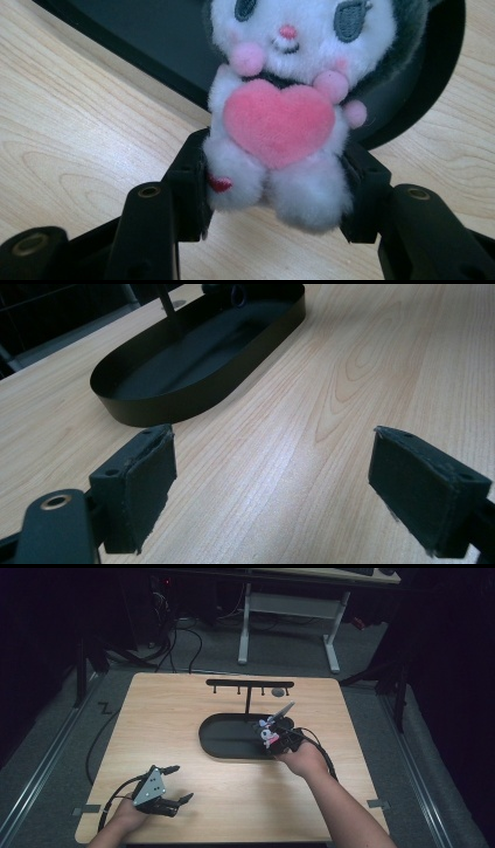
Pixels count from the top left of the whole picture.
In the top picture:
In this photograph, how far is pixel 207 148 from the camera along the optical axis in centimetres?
8.0

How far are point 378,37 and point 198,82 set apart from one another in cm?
12.5

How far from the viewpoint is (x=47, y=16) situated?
0.562 feet

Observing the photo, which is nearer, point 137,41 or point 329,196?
point 329,196

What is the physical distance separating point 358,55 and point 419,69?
0.441 feet

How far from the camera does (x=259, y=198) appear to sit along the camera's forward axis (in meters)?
0.076

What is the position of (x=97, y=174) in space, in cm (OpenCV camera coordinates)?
(-10.2, 2.4, 17.2)

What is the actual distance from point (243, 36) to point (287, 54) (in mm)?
13

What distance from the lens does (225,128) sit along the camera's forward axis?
7.3 cm

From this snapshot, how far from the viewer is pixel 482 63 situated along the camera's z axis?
0.554 feet

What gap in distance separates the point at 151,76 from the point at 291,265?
0.159m

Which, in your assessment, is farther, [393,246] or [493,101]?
[493,101]

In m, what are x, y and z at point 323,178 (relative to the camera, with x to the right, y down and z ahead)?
(0.021, 0.011, 0.069)

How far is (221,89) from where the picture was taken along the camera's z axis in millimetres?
74

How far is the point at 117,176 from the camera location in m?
0.172

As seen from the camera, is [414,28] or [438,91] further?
[438,91]

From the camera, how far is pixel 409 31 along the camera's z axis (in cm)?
6.6
